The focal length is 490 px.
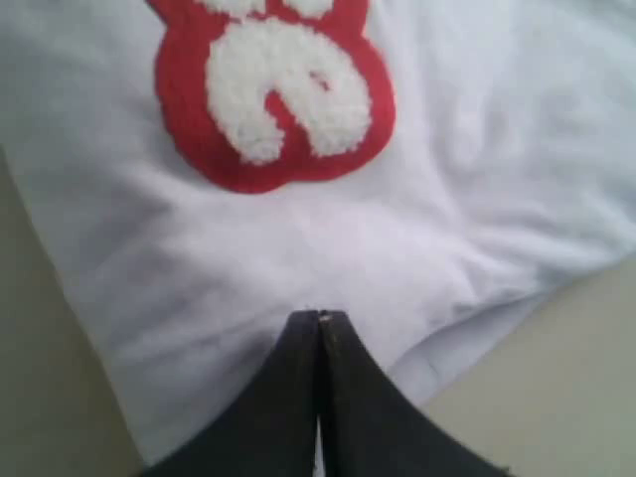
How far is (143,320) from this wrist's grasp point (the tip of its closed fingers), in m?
0.06

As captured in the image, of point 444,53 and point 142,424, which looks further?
point 444,53

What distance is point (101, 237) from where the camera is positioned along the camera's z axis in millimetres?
147

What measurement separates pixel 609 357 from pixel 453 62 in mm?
147

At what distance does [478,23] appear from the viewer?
0.666ft

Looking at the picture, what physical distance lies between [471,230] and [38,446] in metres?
0.16

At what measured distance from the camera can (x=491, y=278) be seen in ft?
0.62

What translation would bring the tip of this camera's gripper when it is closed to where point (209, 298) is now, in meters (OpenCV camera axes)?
(-0.034, -0.007, 0.027)

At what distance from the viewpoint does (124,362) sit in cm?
14.6

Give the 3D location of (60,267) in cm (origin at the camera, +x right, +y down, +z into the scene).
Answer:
(-7.7, 1.5, 14.8)

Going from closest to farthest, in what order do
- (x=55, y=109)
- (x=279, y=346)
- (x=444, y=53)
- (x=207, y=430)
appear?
(x=207, y=430) < (x=279, y=346) < (x=55, y=109) < (x=444, y=53)

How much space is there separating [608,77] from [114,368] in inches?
9.15

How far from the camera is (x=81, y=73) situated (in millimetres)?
145

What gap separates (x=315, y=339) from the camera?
9.9 centimetres

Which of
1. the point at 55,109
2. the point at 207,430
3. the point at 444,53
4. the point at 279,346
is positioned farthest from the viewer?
the point at 444,53

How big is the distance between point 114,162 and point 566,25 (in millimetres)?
199

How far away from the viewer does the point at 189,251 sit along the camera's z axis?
14.7 cm

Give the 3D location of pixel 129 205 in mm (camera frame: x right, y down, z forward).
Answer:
(-55, -3, 145)

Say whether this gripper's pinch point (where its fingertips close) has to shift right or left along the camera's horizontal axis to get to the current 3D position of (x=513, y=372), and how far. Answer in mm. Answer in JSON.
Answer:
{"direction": "right", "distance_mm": 79}

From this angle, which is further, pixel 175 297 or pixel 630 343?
pixel 630 343

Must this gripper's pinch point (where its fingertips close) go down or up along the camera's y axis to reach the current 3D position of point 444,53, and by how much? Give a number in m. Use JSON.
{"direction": "up", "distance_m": 0.097}

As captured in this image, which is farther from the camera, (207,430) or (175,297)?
(175,297)

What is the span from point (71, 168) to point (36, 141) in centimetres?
1.3

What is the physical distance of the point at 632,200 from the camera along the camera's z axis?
0.21 meters

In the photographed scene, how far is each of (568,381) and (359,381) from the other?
167 mm

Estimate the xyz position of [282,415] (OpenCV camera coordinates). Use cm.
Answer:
(-0.5, 3.0, 7.3)

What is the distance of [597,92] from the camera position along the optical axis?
21.8 centimetres
